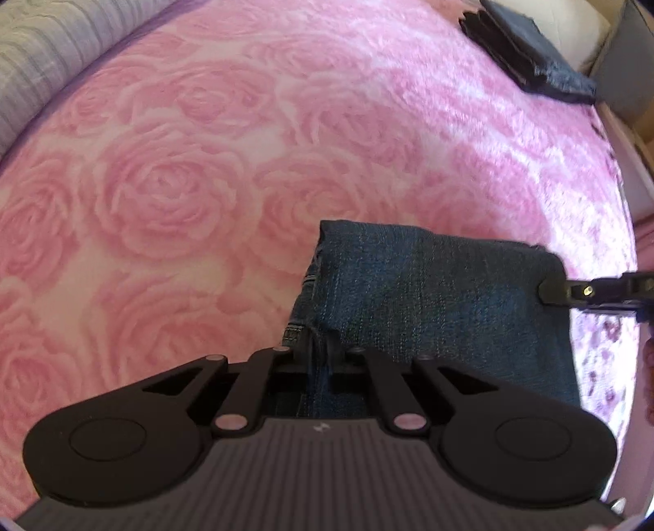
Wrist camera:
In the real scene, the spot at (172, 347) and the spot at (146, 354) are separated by 2 centimetres, point to point.
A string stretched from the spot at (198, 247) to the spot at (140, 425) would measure 15 centimetres.
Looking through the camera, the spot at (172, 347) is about 17 centimetres away.
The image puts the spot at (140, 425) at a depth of 5 centimetres.
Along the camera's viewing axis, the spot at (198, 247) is 19 centimetres out.
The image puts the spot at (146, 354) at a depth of 16 centimetres.
